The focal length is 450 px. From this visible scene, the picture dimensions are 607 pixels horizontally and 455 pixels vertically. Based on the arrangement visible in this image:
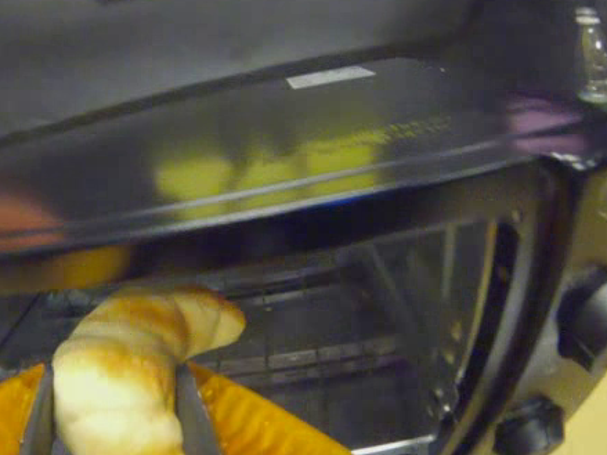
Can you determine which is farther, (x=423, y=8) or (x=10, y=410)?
(x=423, y=8)

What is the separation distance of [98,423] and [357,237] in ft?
0.302

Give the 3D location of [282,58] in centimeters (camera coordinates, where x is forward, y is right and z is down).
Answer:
(55.2, -1.3, -24.6)

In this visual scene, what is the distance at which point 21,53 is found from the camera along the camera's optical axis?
0.475 meters

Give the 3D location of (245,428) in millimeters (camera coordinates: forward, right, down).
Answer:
(111, -11, 61)

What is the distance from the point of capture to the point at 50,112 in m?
0.515

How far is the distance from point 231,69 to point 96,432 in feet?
1.751

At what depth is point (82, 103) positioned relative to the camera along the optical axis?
0.521m

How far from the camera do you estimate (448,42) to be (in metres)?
0.573

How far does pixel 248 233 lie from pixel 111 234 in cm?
3.7

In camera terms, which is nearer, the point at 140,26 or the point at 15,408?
the point at 15,408

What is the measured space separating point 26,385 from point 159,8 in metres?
0.553

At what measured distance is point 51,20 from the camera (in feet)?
1.544

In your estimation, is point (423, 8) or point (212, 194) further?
point (423, 8)

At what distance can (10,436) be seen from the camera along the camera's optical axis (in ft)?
0.277

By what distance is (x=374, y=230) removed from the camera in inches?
4.73

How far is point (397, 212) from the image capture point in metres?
0.119

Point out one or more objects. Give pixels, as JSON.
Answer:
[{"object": "bench", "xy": [606, 439]}]
